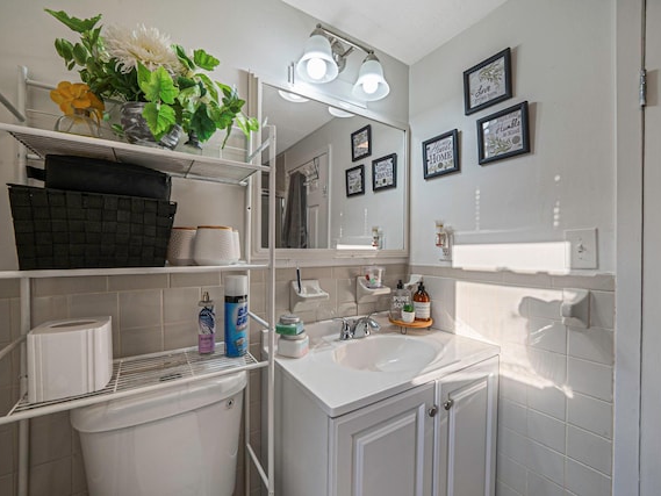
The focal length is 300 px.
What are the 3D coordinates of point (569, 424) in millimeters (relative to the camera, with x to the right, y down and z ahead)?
(800, 589, 990)

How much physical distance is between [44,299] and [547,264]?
5.12 feet

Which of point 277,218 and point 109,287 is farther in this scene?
point 277,218

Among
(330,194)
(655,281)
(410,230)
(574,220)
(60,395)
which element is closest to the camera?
(60,395)

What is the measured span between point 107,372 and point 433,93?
1642 millimetres

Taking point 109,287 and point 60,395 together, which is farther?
point 109,287

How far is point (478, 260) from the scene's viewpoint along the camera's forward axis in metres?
1.25

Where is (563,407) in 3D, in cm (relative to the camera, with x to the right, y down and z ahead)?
(79, 54, 100)

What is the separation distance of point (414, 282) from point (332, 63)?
3.34 feet

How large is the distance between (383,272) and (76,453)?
1.27m

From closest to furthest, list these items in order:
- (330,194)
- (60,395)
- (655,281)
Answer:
(60,395), (655,281), (330,194)

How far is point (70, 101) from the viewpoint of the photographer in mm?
658

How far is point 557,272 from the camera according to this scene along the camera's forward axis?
1018mm

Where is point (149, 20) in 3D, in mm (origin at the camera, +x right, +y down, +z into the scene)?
(-574, -724, 945)

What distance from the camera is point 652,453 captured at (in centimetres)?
84

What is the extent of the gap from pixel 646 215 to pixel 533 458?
895 millimetres

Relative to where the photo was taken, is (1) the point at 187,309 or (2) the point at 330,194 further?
(2) the point at 330,194

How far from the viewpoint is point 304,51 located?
117 cm

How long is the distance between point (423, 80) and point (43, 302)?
5.71 ft

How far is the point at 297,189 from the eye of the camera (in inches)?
48.3

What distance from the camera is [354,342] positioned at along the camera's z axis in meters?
1.20

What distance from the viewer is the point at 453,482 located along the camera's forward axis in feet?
3.27

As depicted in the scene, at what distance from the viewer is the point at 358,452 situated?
765mm
